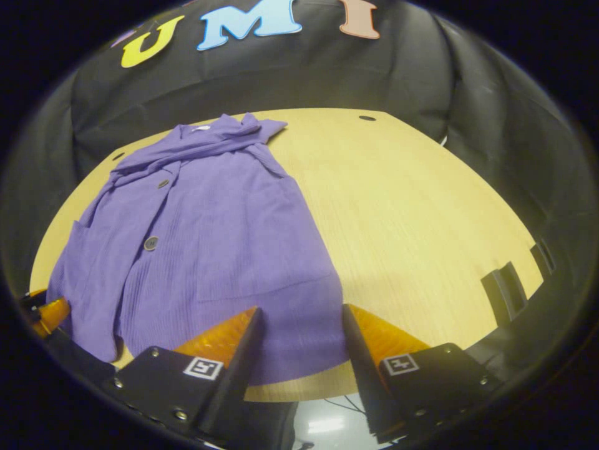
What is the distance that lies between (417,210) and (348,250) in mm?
120

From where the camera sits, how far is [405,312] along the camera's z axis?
0.451 feet

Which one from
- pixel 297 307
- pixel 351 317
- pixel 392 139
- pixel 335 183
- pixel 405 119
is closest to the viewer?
pixel 351 317

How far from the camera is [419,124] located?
0.586m

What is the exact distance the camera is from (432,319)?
5.03 inches

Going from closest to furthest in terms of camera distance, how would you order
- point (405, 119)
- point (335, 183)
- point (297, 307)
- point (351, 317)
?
point (351, 317) < point (297, 307) < point (335, 183) < point (405, 119)

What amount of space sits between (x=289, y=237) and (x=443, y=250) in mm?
170

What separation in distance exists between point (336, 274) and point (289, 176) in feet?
0.521

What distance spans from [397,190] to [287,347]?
0.822ft

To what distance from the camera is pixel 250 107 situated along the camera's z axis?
560mm

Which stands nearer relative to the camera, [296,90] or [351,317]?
[351,317]

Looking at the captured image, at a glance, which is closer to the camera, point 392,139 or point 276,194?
point 276,194

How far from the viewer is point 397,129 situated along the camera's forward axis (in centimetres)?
44.8

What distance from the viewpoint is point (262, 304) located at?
142 mm

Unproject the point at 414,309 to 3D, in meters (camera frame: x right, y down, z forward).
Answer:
(0.100, 0.082, 0.137)

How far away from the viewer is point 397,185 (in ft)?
0.849

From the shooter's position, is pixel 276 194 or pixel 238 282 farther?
pixel 276 194

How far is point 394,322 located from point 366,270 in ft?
0.198

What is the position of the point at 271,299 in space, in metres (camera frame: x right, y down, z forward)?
(-0.022, 0.066, 0.145)

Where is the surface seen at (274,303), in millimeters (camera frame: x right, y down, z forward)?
(-20, 69, 143)

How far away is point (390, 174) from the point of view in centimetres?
28.1

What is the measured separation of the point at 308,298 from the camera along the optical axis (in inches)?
5.70

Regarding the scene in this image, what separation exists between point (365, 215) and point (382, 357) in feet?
0.574
